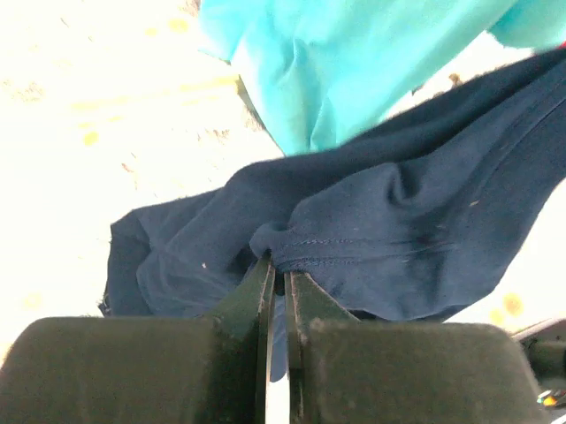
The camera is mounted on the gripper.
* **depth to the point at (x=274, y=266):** 12.9 cm.
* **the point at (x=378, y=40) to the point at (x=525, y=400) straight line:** 36.9 cm.
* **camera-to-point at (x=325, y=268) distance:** 14.1 cm.
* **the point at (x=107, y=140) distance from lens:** 45.1 cm.
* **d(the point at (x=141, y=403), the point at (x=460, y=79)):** 57.5 cm.
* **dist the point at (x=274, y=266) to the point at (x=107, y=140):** 41.4 cm.
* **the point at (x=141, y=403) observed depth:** 3.0 cm.
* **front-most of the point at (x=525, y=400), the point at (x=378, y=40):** The point at (x=525, y=400).
